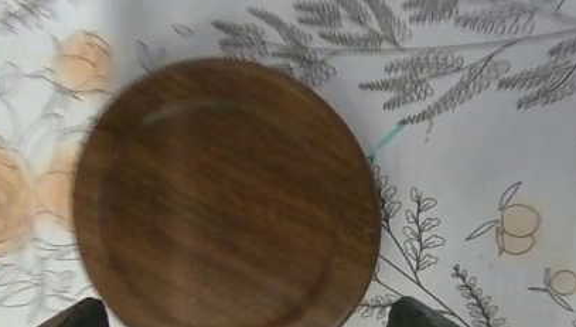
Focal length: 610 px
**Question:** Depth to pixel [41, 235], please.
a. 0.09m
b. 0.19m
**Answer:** b

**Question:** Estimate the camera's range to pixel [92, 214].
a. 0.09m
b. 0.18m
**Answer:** b

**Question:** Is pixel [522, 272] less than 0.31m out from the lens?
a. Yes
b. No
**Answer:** a

